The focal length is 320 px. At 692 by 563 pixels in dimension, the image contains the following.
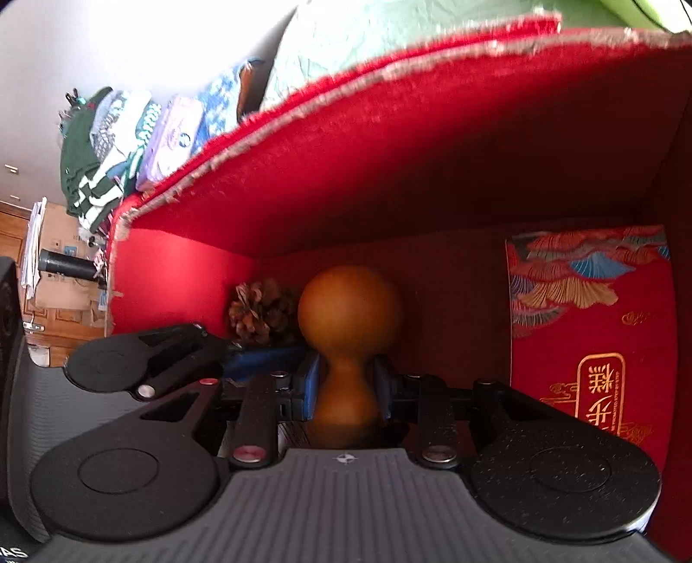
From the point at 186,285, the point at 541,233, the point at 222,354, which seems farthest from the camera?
the point at 186,285

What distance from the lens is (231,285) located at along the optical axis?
258 mm

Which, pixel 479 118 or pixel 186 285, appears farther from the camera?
pixel 186 285

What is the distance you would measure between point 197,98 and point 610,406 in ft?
2.305

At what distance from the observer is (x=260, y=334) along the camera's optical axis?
8.49 inches

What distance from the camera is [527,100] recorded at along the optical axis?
7.4cm

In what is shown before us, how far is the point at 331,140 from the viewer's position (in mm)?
106

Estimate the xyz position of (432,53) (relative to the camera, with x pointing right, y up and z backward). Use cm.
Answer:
(2.3, 6.0, -6.8)

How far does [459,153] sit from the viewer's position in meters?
0.108

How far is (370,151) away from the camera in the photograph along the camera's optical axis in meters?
0.113

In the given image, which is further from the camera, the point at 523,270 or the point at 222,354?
the point at 222,354

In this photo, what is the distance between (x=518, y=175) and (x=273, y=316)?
174mm

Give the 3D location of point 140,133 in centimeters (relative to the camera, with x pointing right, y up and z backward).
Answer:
(-41.3, 29.6, -50.3)

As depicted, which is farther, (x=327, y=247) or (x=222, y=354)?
(x=327, y=247)

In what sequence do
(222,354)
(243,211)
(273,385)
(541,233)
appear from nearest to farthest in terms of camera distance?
1. (273,385)
2. (541,233)
3. (222,354)
4. (243,211)

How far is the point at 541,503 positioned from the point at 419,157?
115 millimetres

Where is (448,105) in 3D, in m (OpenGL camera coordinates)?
(0.031, 0.053, -0.084)

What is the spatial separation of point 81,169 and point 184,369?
590 millimetres

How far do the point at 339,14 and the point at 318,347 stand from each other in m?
0.405

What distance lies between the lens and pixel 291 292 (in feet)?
0.794

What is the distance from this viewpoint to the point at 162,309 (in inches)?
7.94

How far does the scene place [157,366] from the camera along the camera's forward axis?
0.430 ft

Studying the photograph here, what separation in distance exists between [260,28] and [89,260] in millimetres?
792
